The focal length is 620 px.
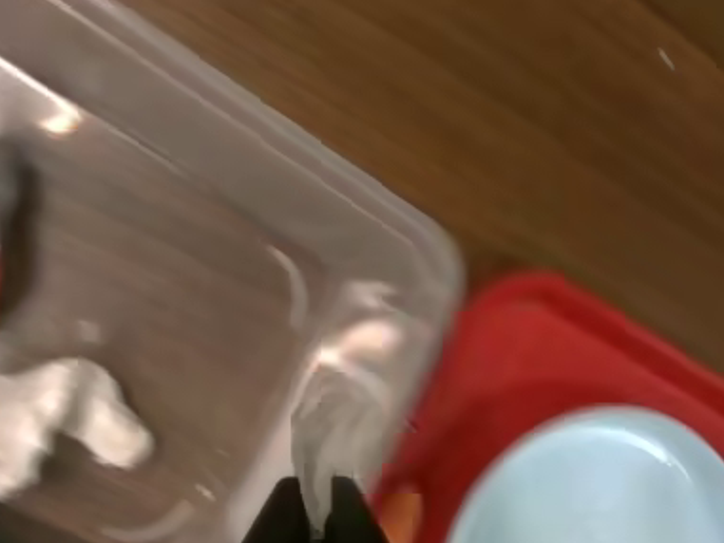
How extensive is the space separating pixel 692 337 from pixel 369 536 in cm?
33.6

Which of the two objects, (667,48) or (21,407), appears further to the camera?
(667,48)

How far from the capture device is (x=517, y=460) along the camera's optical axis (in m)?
0.301

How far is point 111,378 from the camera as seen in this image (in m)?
0.258

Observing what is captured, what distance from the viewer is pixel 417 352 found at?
20.0 cm

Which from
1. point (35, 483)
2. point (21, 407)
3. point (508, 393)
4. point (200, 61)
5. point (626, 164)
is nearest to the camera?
point (21, 407)

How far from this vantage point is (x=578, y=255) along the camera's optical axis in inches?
13.20

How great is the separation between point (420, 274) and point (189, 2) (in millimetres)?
175

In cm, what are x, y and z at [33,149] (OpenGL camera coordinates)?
(-14.1, 5.2, -25.5)

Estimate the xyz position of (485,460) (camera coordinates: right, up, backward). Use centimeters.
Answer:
(6.1, -9.4, -30.7)

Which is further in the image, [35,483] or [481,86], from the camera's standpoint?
[481,86]

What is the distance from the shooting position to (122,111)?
26.7cm

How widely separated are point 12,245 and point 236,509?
0.151 meters

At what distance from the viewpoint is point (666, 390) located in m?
0.342

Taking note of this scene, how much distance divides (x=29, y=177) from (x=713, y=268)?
0.359 meters

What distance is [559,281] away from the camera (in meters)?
0.310

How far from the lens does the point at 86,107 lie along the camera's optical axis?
0.262 metres

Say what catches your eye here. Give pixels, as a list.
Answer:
- tub (209, 128)
- tissue (339, 393)
